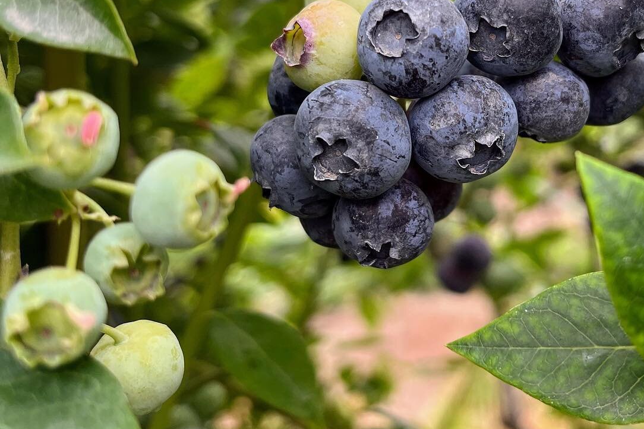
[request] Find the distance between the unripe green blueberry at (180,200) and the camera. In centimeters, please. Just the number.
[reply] 16.6
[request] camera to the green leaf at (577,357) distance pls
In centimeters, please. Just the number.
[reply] 18.7
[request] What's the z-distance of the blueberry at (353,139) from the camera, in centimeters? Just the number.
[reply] 18.5
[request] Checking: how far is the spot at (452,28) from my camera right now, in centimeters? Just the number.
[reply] 19.0
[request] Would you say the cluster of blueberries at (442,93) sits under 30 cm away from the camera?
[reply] yes
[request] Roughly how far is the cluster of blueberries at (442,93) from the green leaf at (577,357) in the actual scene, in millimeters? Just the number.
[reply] 43
